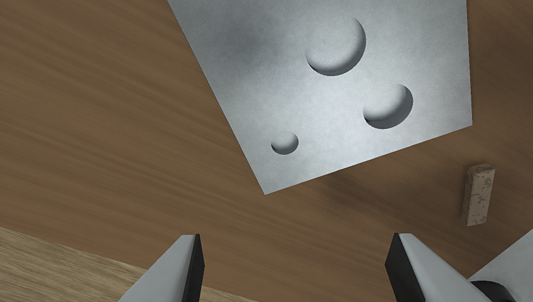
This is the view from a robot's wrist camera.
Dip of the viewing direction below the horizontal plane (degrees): 57
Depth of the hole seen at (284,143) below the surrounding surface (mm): 5
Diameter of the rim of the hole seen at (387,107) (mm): 29
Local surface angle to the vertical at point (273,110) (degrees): 90
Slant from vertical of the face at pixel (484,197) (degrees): 90
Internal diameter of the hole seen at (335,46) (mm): 32
